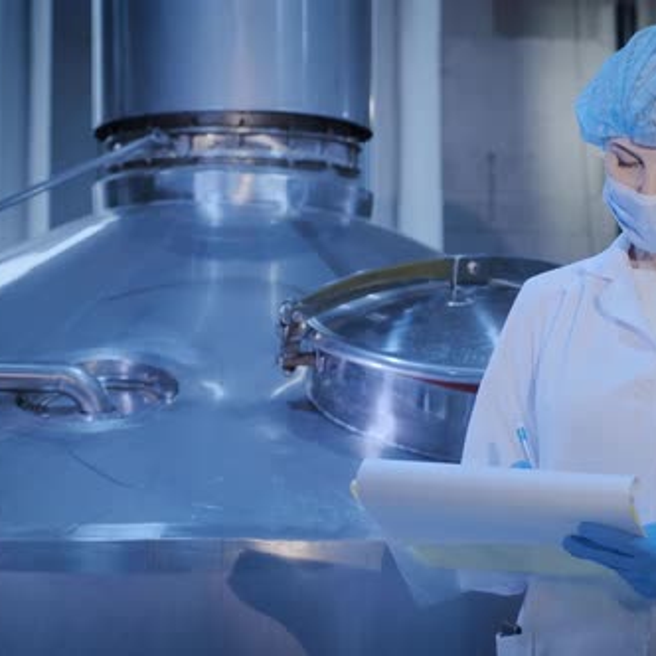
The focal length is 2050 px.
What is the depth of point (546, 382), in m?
2.556
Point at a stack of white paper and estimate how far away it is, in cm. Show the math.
Position in the image: (492, 512)
Edges: (362, 504), (639, 522)
Size in the image = sqrt((639 - 362)^2 + (522 - 504)^2) = 278 px
True size: about 30.9 cm
Distance from the camera = focal length * true size / size in the image = 2050 * 30.9 / 278 = 227.9 cm
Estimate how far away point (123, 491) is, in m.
3.006
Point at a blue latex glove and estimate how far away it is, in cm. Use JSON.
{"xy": [651, 558], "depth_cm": 228.2}
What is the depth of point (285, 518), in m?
2.962
